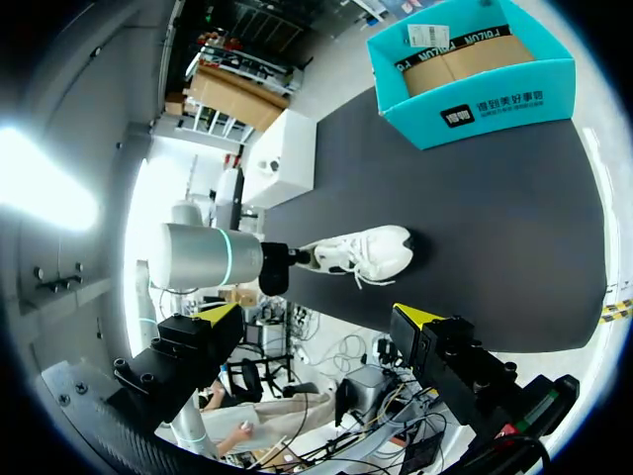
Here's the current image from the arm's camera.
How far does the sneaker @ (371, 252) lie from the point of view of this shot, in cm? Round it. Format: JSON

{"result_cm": 38}

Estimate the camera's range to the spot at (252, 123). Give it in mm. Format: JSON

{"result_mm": 3463}

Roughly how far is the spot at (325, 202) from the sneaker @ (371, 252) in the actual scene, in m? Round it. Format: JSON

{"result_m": 0.32}

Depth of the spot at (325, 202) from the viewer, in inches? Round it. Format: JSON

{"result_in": 26}

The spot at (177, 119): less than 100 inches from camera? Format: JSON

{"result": false}

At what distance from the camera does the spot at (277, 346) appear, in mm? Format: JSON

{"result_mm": 1965}

